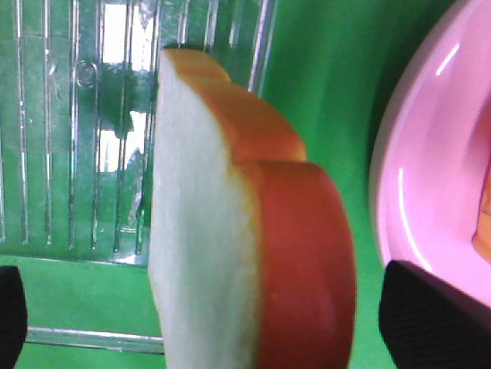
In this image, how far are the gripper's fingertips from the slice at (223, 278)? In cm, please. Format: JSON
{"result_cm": 3.4}
